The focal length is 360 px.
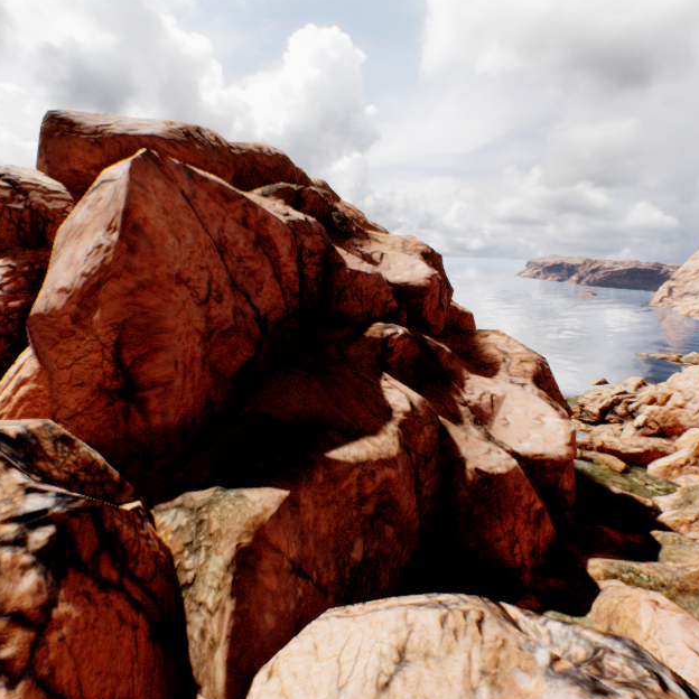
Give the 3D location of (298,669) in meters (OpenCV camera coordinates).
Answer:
(-0.96, 6.08, 6.76)

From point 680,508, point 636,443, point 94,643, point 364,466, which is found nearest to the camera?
point 94,643

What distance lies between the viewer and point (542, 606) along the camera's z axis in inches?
670

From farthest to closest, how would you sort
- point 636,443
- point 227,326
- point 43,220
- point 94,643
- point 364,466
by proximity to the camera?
point 636,443 > point 43,220 > point 227,326 > point 364,466 > point 94,643

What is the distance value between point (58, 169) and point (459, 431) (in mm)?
30870

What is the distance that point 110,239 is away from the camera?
1292 cm

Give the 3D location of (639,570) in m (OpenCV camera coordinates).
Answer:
(15.45, 11.79, 18.81)

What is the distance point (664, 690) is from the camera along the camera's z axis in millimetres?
6170

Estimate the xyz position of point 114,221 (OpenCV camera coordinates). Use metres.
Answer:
(-8.58, -4.69, 13.27)

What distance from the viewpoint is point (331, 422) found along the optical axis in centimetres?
1568

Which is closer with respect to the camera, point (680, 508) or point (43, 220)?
point (43, 220)

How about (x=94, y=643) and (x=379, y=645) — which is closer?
(x=94, y=643)

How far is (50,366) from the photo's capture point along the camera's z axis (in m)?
13.5

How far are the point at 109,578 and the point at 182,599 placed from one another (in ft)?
8.62

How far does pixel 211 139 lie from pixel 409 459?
29718mm

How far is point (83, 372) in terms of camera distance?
1266 cm

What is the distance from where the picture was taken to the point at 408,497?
1567 cm

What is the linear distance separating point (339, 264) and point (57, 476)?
2123 centimetres

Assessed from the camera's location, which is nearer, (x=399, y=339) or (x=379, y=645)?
(x=379, y=645)

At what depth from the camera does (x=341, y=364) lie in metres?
21.2

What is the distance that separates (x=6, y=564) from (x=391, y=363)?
1984 cm

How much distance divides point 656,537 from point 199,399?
28387mm

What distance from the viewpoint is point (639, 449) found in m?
39.3
